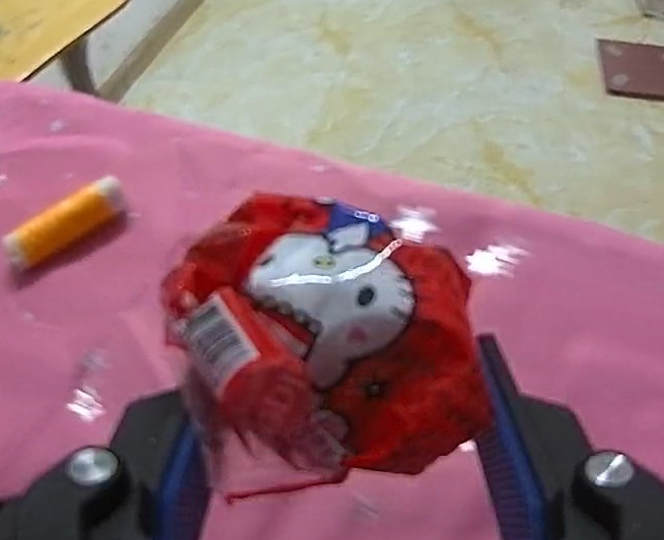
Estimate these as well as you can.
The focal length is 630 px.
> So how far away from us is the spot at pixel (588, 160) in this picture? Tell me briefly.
Looks like 50.6 inches.
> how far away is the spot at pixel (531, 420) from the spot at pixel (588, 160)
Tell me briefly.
Around 52.5 inches.
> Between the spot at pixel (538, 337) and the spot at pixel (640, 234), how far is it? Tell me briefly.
Close to 43.0 inches.
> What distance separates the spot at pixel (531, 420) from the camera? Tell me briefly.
That's 3.6 inches.
